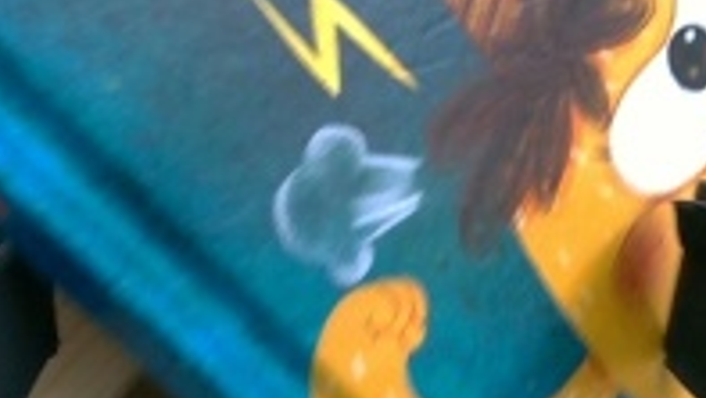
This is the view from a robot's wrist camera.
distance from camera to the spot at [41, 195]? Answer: 7.4 cm
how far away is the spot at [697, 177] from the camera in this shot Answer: 10.7 cm
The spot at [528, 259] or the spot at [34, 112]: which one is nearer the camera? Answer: The spot at [34, 112]
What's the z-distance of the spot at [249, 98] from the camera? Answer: 8.3 cm
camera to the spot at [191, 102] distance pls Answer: 8.1 cm
